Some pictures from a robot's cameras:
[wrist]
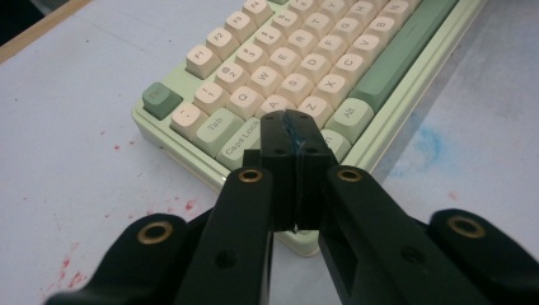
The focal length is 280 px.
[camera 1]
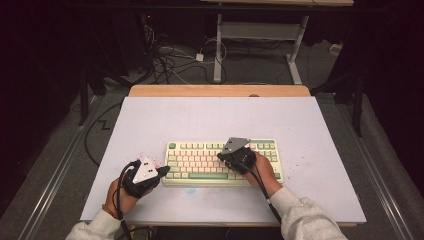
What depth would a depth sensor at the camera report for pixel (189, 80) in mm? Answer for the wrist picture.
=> Pixel (189, 80) lies at roughly 181mm from the camera.
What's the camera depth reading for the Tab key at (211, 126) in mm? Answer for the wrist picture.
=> In camera coordinates, the Tab key at (211, 126) has a depth of 152mm.
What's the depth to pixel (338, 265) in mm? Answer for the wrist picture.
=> The distance between the lens and pixel (338, 265) is 72mm.
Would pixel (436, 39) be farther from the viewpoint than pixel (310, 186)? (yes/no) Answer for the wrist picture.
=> Yes
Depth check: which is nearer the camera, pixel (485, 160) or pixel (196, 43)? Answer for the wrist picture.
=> Checking pixel (485, 160) against pixel (196, 43), the one with less depth is pixel (485, 160).
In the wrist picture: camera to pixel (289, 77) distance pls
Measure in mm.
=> Pixel (289, 77) is at a depth of 162mm.
